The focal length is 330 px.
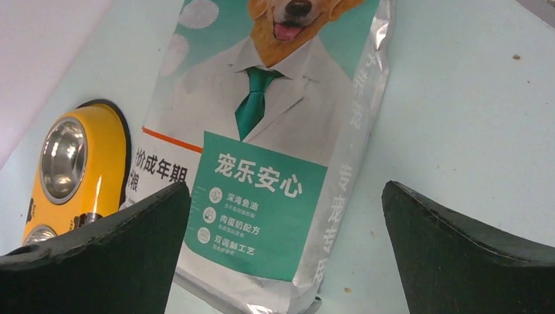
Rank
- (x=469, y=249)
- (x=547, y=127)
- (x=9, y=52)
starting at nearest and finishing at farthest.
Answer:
1. (x=469, y=249)
2. (x=547, y=127)
3. (x=9, y=52)

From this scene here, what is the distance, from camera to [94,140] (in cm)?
48.5

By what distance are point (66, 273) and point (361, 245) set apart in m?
0.274

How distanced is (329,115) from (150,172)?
0.534ft

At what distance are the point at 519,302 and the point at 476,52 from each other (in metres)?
0.268

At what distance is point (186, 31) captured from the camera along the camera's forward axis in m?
0.307

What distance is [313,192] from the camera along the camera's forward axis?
0.793ft

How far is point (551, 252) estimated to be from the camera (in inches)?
2.97

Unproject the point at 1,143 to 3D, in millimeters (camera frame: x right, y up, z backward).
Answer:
(-562, 27, -683)

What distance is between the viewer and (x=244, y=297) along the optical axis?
249mm

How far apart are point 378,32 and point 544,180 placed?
0.168 metres

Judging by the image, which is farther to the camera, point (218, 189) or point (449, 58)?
point (449, 58)

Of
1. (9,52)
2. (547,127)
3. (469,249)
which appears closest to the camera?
(469,249)

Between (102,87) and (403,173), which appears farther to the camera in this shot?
(102,87)

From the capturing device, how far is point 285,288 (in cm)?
24.6

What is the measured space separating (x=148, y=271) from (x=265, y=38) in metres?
0.211

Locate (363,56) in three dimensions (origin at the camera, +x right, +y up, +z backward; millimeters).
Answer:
(66, 76, -249)

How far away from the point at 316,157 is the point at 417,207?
0.133 metres

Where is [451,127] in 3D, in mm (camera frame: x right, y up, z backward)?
(148, 25, -276)

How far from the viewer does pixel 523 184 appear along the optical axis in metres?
0.246

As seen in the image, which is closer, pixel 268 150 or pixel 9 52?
pixel 268 150

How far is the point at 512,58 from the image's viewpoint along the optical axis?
0.846 feet

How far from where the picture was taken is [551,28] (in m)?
0.246
